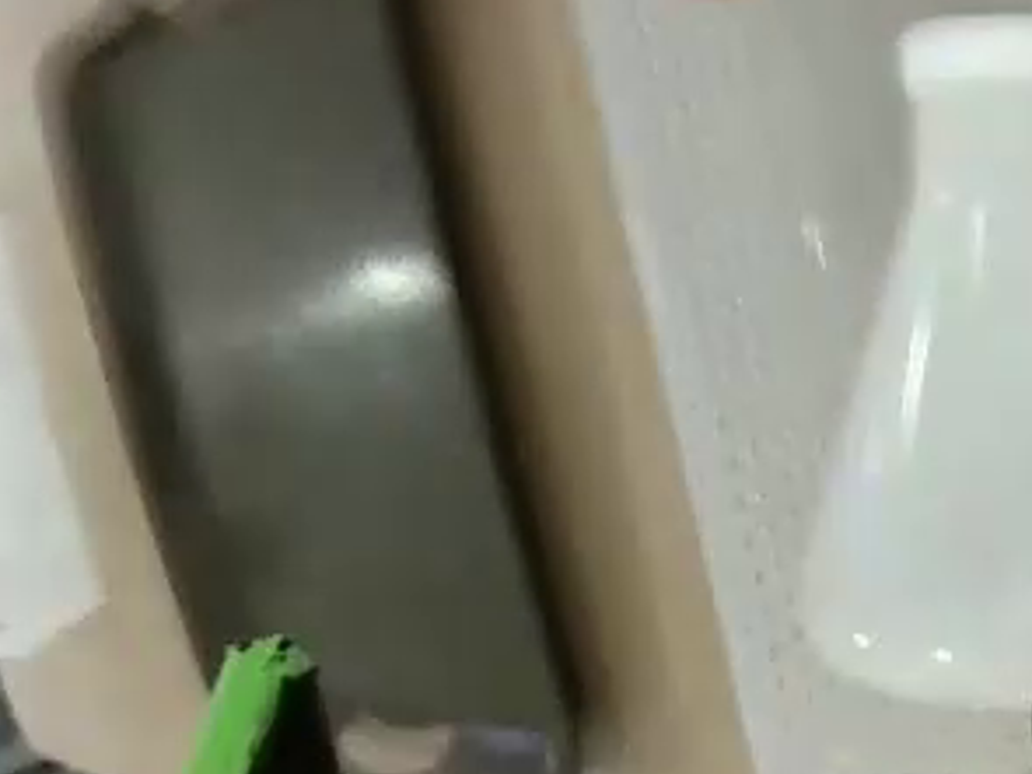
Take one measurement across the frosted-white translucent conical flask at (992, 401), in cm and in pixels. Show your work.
Actual size ≈ 17.4 cm
Edges: (985, 705), (1003, 19)
Size in pixels = √((1003 − 985)² + (705 − 19)²) = 686 px
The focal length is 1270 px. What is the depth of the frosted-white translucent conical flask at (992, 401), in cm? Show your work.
Depth = focal length × actual size / size in pixels = 1270 × 17.4 / 686 = 32.2 cm
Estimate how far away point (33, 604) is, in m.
0.737
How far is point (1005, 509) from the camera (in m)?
0.314
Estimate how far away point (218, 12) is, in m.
0.551
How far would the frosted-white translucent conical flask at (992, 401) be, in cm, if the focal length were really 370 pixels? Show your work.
Depth = focal length × actual size / size in pixels = 370 × 17.4 / 686 = 9.4 cm
